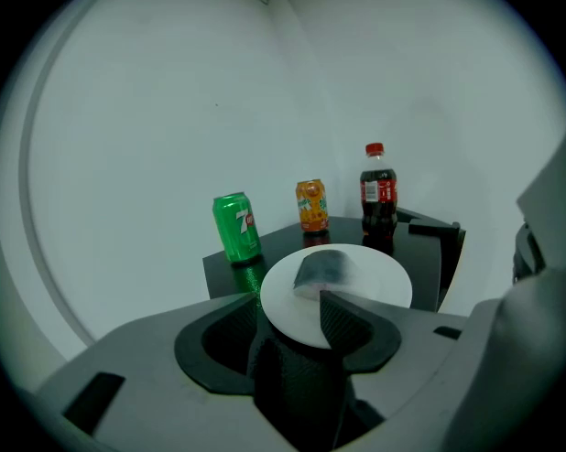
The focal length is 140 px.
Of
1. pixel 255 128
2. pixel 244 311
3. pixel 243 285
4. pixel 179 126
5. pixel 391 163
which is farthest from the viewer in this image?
pixel 391 163

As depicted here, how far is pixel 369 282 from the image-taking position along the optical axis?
113 mm

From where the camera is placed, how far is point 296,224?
1.321ft

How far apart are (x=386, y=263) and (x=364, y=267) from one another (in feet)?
0.083

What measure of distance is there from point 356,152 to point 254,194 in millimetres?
484

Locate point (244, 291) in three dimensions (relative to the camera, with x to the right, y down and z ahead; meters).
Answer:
(-0.047, 0.079, 0.155)

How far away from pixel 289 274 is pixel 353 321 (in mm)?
86

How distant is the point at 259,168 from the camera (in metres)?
0.394

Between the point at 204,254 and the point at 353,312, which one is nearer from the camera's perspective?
the point at 353,312

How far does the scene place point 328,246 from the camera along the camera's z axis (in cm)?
16.8

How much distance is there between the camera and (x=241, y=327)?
70mm

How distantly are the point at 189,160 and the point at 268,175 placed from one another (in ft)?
0.747

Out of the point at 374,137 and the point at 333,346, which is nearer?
the point at 333,346

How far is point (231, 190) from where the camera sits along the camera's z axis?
0.341 metres

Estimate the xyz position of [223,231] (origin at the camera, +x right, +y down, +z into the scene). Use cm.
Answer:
(-9.3, 0.9, 20.8)

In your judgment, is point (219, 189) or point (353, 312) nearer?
point (353, 312)

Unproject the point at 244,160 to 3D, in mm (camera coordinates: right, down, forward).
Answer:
(-109, -184, 360)

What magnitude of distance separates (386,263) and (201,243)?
343mm

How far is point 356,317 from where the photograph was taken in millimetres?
53

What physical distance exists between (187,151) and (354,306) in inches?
15.06

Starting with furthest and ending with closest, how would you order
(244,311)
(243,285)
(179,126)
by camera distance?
(179,126) > (243,285) > (244,311)

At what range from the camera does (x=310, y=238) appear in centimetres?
28.2

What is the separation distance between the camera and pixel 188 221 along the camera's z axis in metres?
0.270
